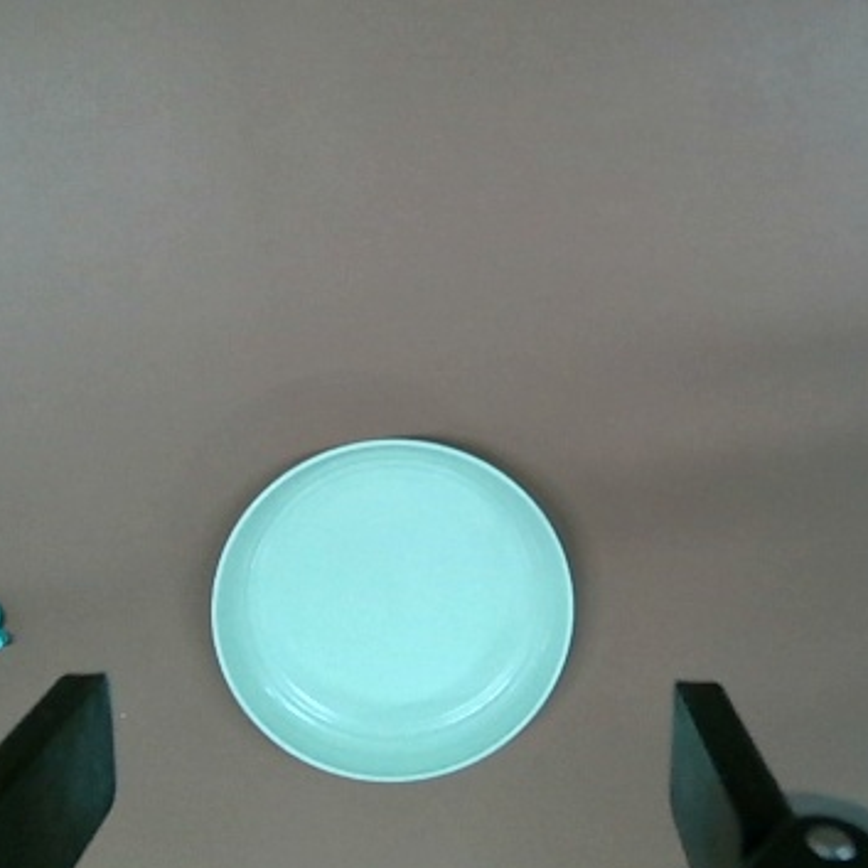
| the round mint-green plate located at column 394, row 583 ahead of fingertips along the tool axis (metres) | 0.366 |
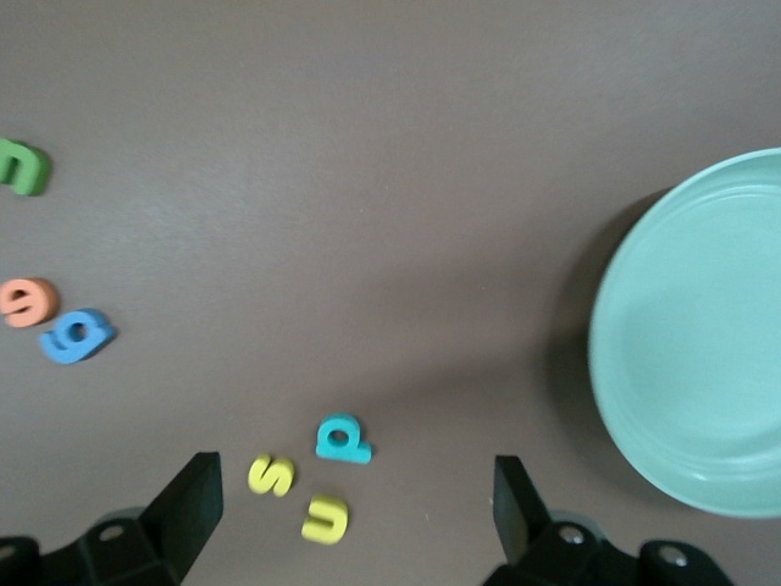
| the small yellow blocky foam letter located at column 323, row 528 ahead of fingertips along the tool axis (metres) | 0.100 |
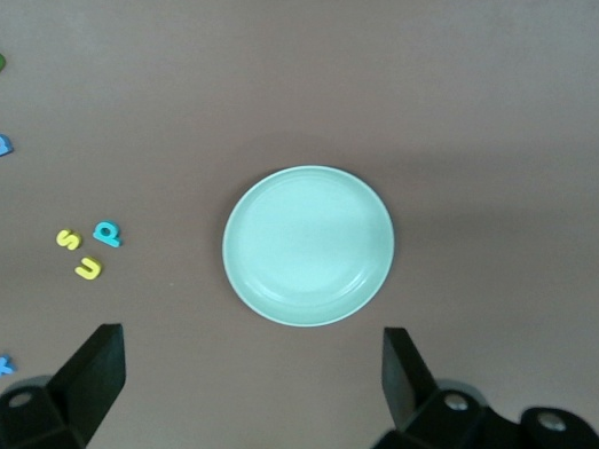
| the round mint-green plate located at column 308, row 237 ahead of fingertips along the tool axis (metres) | 0.364 |
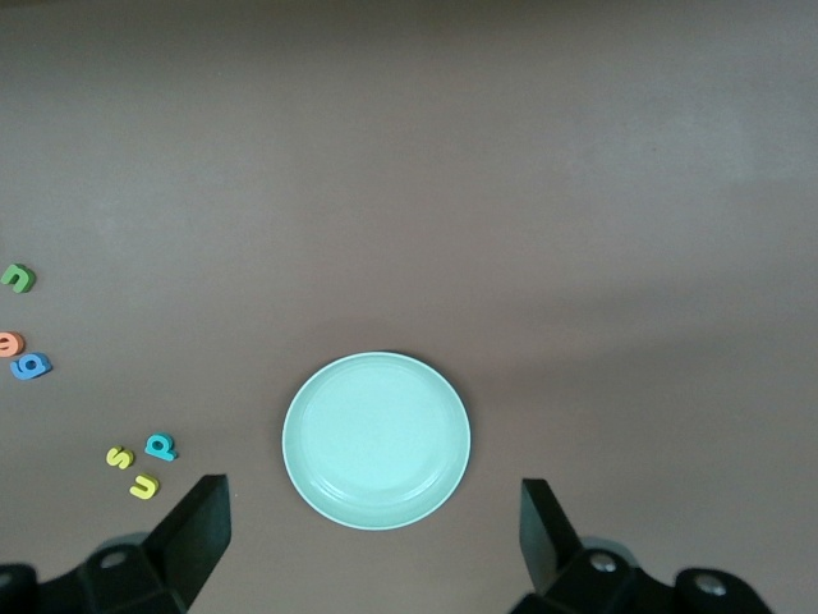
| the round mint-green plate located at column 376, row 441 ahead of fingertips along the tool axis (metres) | 0.366 |
